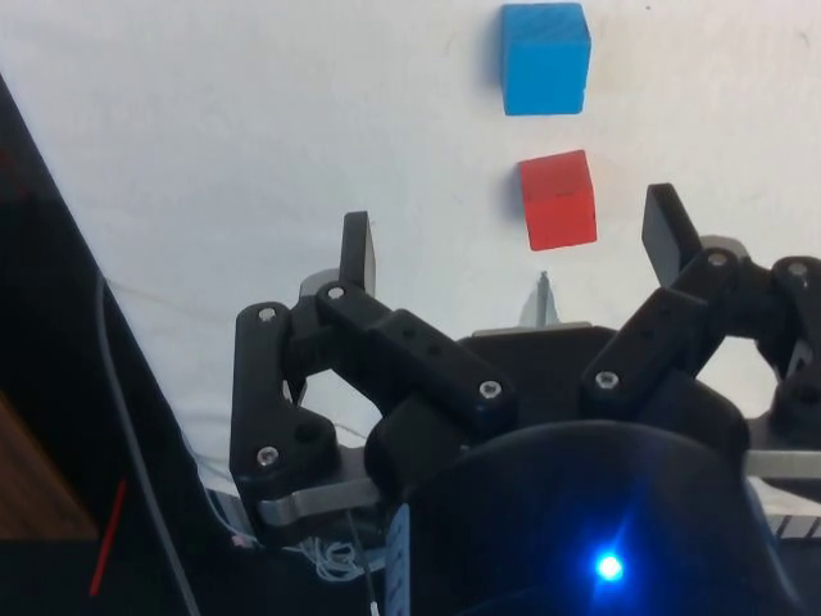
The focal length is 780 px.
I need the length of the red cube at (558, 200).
It's 6.7cm long.
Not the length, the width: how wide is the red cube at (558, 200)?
Around 4.7cm, I'd say.
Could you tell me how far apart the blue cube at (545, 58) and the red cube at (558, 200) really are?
About 11.0cm, straight-line.
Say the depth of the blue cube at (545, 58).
I'd say 46.9cm.
